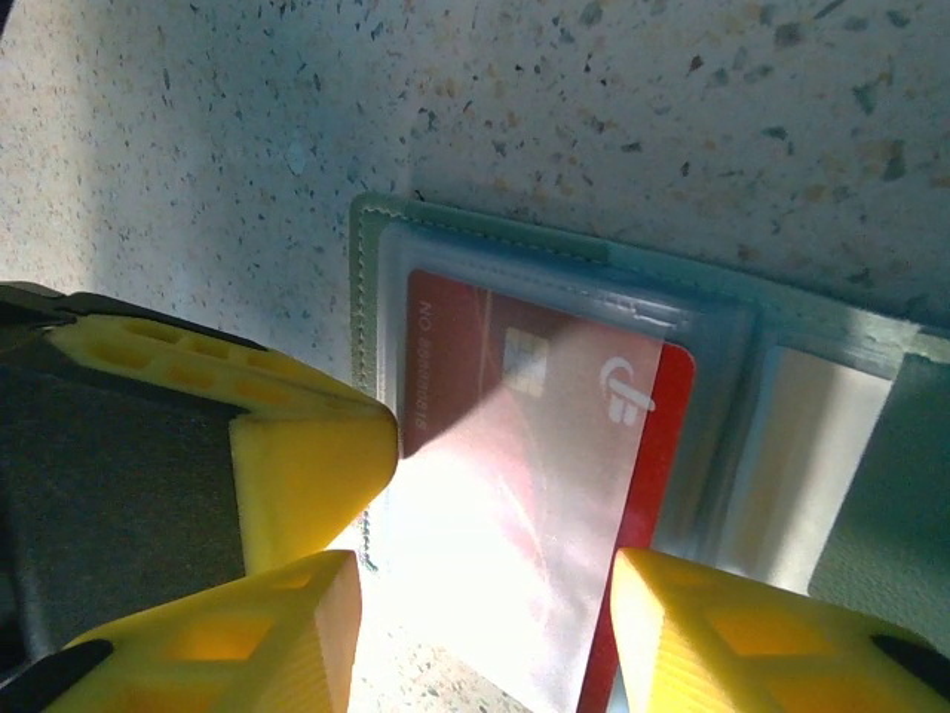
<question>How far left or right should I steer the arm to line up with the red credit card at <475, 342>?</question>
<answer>I'd say 0.2 centimetres left.</answer>
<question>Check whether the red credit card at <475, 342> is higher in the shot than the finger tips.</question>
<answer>Yes.</answer>
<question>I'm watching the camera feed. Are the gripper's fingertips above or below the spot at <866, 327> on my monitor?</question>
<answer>In the picture, the gripper's fingertips are below the spot at <866, 327>.</answer>
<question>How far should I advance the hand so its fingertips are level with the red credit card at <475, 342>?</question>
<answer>2.9 centimetres.</answer>
